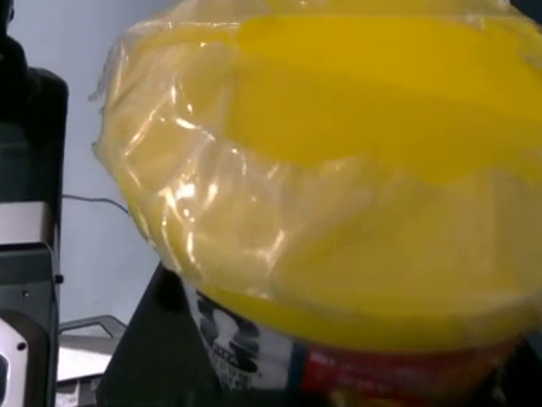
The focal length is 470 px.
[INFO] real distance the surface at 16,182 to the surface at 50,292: 0.131 metres
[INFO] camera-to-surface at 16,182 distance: 0.500 metres
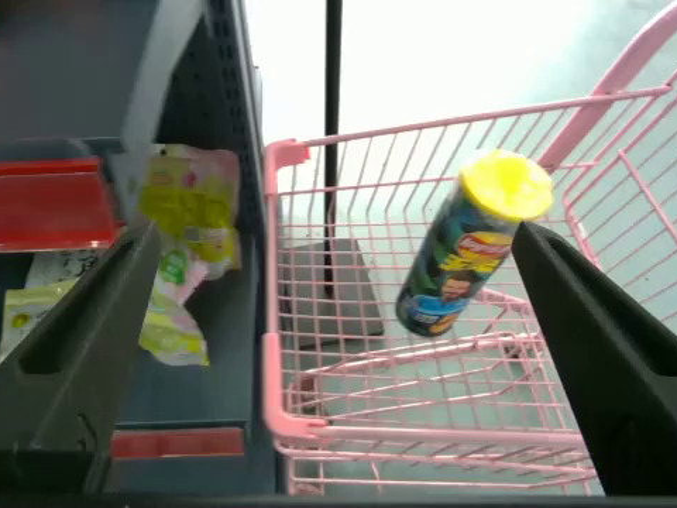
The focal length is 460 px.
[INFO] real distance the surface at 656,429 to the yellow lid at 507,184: 0.269 metres
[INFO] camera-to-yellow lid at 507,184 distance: 0.327 metres
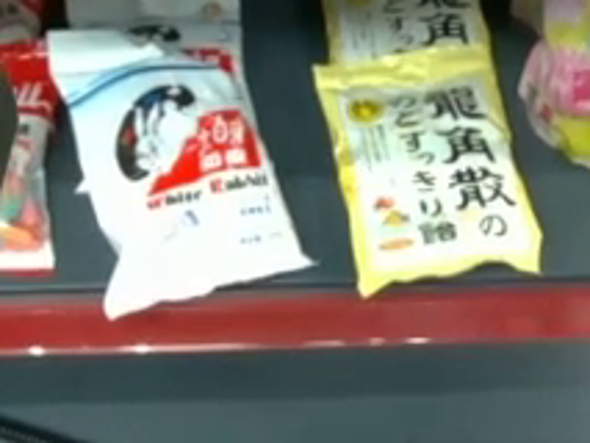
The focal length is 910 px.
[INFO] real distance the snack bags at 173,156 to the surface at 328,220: 0.109 metres
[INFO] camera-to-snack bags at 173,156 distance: 0.580 metres
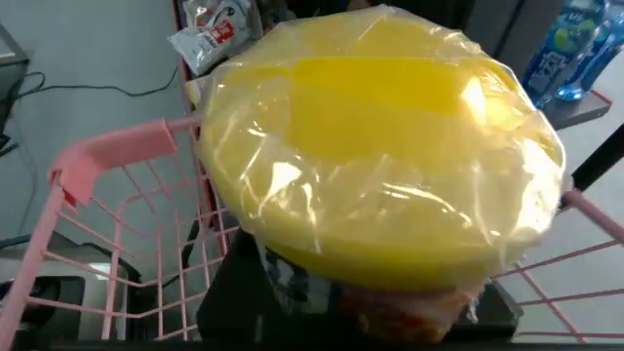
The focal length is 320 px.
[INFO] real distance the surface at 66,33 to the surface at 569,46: 2.083 metres
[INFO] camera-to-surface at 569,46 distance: 0.452 metres
